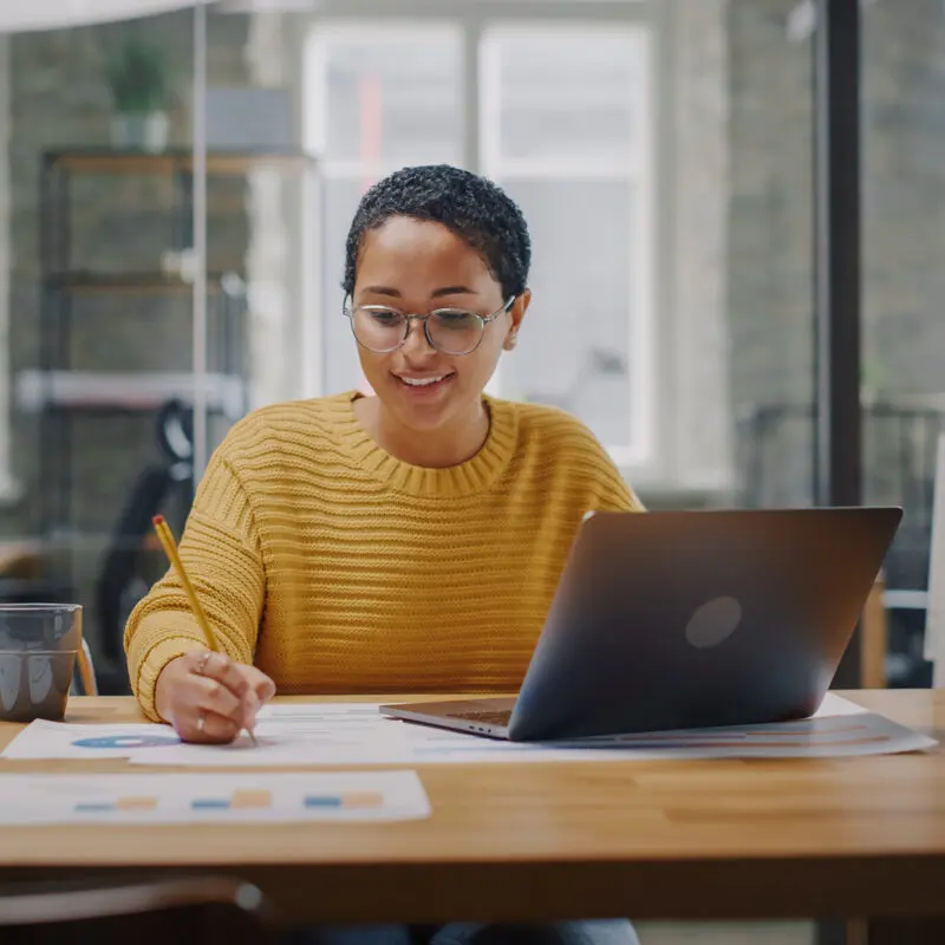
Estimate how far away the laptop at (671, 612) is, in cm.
164.2
